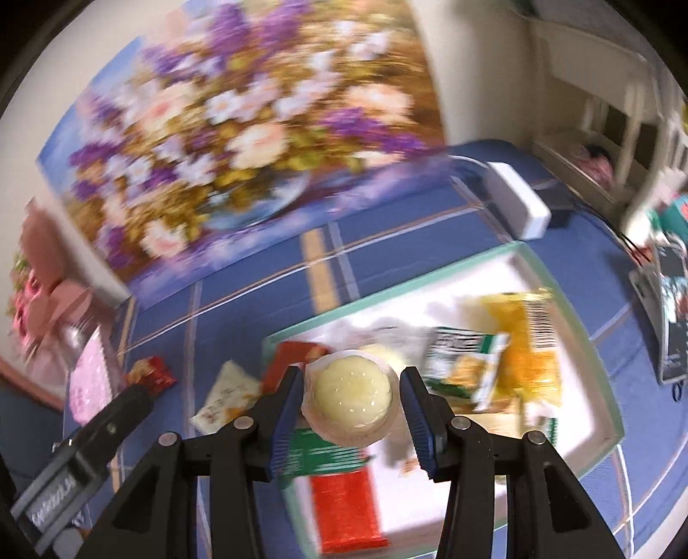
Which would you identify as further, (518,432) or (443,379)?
(443,379)

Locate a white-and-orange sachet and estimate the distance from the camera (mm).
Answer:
(226,398), 245 mm

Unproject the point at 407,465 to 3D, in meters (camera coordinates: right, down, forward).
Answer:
(0.044, 0.120, 0.164)

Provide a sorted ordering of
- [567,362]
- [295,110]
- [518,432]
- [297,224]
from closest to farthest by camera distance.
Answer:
1. [518,432]
2. [567,362]
3. [295,110]
4. [297,224]

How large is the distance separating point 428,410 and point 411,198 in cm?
33.0

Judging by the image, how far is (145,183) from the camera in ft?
0.835

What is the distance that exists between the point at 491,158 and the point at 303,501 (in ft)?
1.767

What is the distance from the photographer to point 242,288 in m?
0.344

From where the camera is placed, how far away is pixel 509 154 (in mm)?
355

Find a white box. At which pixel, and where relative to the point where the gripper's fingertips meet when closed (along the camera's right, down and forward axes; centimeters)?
[516,198], offset (19.6, -15.8, 11.7)

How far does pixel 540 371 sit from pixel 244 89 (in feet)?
1.312

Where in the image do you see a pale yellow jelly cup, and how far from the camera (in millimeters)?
(351, 394), 97 millimeters

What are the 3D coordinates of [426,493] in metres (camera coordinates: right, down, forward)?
(0.064, 0.157, 0.168)

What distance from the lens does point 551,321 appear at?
6.58 inches

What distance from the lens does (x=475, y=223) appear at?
29.4 cm

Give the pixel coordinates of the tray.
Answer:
(582,401)

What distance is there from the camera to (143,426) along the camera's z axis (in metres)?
0.271

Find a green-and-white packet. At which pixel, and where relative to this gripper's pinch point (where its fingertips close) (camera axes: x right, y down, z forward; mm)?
(465,357), offset (87, 5, 53)

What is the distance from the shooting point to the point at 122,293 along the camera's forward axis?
44.1 centimetres

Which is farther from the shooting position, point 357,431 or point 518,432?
point 518,432

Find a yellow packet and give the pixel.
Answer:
(525, 344)

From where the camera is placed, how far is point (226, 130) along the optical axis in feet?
0.794

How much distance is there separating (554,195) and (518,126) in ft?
0.850
